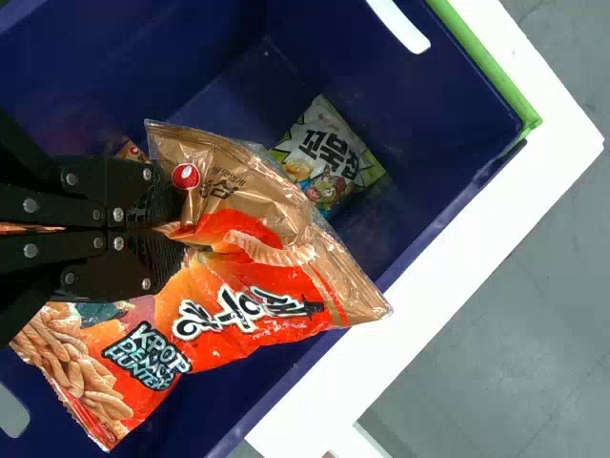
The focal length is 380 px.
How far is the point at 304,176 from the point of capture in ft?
1.01

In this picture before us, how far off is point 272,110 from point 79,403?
0.25m

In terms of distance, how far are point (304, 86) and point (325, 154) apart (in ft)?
0.21

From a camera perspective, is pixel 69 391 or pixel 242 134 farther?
pixel 242 134

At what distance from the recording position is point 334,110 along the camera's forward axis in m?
0.32

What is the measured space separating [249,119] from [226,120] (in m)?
0.02

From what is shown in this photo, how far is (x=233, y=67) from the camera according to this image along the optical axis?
31.4 centimetres

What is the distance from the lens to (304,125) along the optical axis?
0.31 m

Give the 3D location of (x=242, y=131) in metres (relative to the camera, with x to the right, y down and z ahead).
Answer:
(-0.055, -0.079, 0.312)

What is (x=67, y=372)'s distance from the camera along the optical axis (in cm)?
12.5

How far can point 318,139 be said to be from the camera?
1.021 feet

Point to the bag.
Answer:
(250, 308)

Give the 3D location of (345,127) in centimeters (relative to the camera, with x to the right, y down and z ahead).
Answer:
(3.0, -8.4, 31.6)

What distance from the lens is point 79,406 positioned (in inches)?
4.97

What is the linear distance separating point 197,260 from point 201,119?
0.20 m

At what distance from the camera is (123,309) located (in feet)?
0.43
